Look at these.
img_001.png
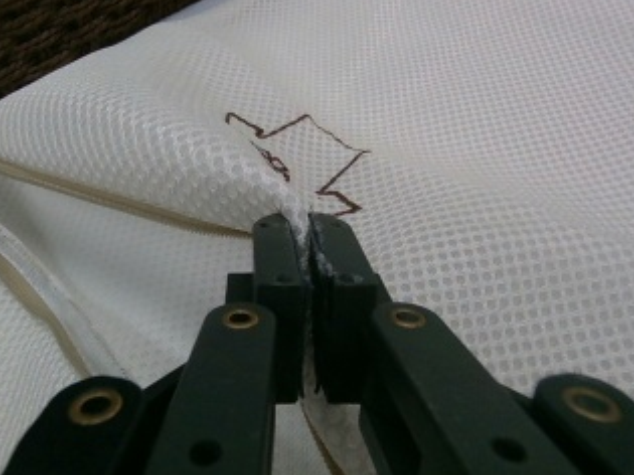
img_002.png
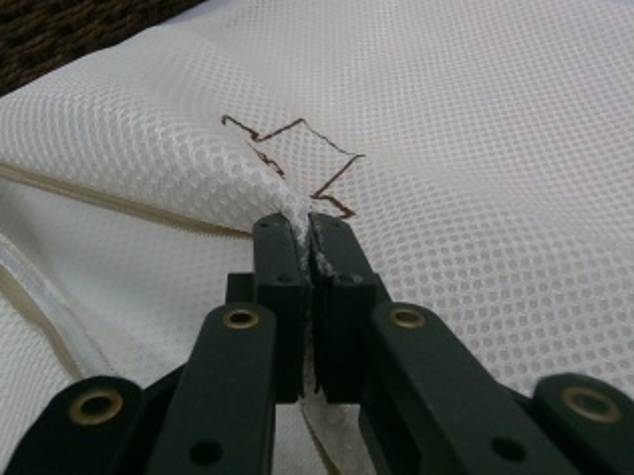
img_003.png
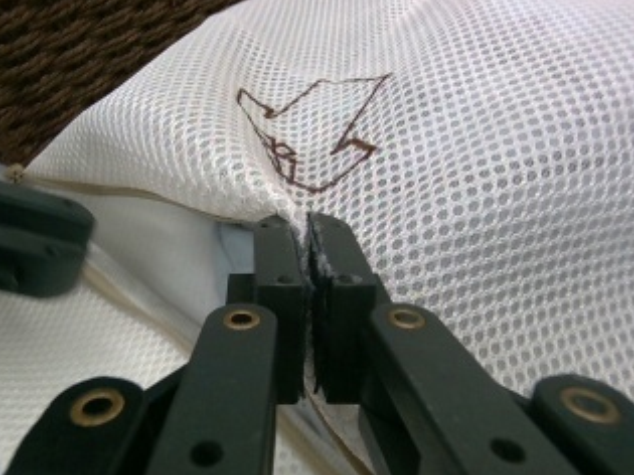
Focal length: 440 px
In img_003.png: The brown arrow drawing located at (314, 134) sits 15.8 cm from the camera.
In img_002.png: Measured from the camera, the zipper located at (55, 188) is 14.9 cm away.
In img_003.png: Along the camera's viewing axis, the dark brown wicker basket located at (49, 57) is 22.0 cm out.
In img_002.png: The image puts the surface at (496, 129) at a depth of 21.2 cm.
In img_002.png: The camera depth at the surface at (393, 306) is 8.0 cm.
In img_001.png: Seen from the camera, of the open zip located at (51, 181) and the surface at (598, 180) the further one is the surface at (598, 180).
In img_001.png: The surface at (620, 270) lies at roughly 13.0 cm from the camera.
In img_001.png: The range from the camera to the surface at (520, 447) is 5.2 cm.
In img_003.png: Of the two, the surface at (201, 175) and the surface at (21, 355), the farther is the surface at (21, 355).
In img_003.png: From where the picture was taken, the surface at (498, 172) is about 12.0 cm away.
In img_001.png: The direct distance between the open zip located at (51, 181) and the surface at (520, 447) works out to 16.3 cm.
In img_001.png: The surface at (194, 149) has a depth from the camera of 12.5 cm.
